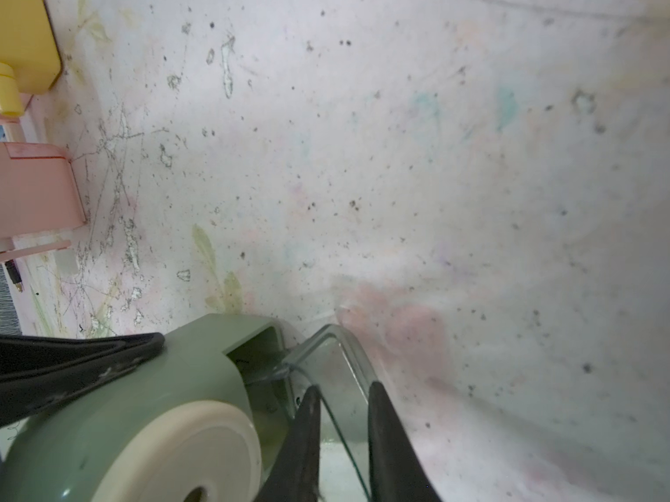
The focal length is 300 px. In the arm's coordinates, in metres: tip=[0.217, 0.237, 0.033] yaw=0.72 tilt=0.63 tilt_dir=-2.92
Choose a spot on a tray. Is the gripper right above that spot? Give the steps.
Tray: pixel (332, 355)
Where the gripper would land: (372, 365)
Gap right in the picture ≈ -0.016 m
Gap up in the picture ≈ 0.000 m
Picture right, in the arm's axes = (cos(yaw), sin(yaw)) = (cos(0.72), sin(0.72)) = (0.752, 0.659)
Picture up, in the arm's axes = (-sin(yaw), cos(yaw)) = (-0.659, 0.752)
Move = gap right × picture right + gap up × picture up = -0.016 × (0.752, 0.659) + 0.000 × (-0.659, 0.752) = (-0.012, -0.011) m
New position = tip + move = (0.217, 0.237) + (-0.012, -0.011) = (0.205, 0.226) m
Distance to move = √((-0.012)² + (-0.011)²) = 0.016 m
Lined up (within 0.02 m)? 0.016 < 0.02, so yes
